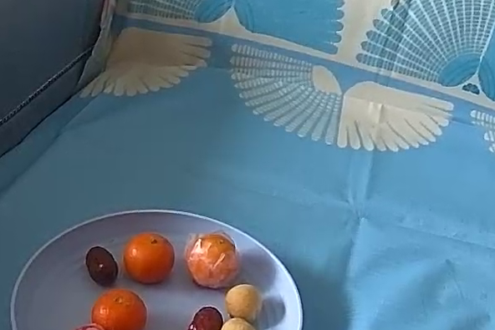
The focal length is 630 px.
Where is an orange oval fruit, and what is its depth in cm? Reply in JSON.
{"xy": [117, 307], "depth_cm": 39.0}
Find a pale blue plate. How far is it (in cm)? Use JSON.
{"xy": [53, 292], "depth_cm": 41.3}
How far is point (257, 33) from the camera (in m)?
0.696
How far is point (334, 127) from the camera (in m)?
0.634
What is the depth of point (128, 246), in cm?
44.2
